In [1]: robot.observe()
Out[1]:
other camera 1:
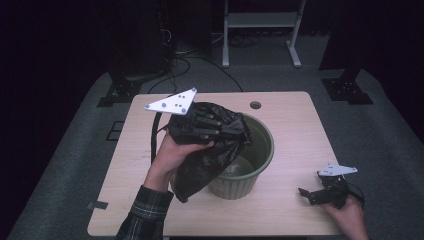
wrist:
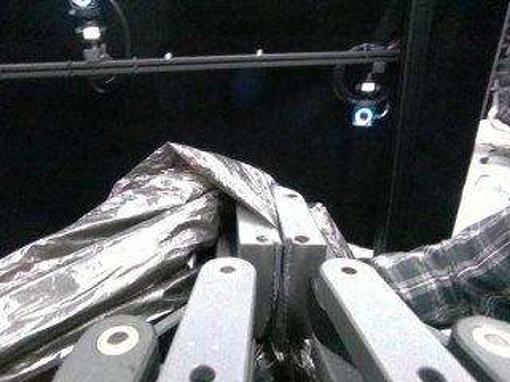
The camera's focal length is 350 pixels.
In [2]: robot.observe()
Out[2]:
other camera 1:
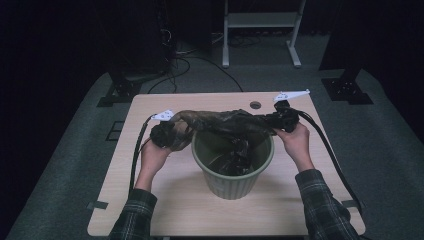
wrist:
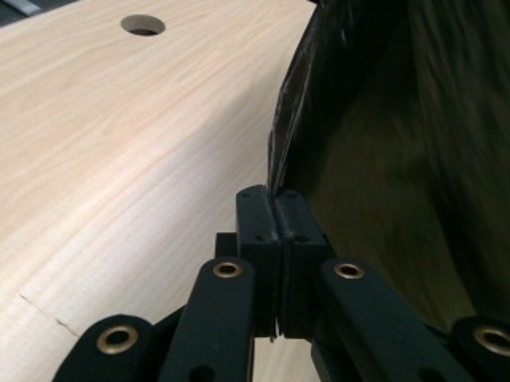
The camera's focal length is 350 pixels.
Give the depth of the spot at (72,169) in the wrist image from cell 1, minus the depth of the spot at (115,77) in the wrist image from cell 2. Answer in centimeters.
90.5
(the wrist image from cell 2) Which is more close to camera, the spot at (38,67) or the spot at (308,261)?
spot at (308,261)
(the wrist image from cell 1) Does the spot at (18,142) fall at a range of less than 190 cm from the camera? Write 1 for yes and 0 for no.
1
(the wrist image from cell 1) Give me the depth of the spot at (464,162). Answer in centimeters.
115.4
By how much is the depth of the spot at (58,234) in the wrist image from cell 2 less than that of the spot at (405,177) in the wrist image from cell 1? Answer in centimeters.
108.4
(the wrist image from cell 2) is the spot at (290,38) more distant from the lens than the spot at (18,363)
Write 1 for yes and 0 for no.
1
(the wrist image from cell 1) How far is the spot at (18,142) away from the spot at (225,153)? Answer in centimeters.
73.1
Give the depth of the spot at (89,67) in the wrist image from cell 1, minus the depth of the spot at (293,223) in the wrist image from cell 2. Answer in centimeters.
96.0
